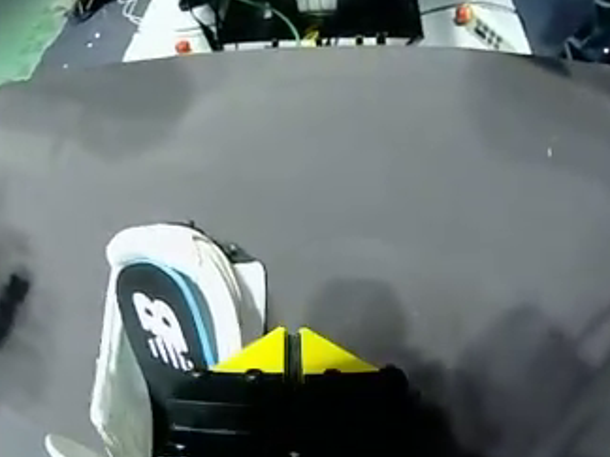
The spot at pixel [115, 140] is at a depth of 38cm.
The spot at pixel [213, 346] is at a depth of 22cm.
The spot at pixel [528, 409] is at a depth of 25cm.
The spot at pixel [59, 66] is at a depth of 158cm.
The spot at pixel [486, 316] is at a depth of 28cm.
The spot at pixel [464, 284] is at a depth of 29cm.
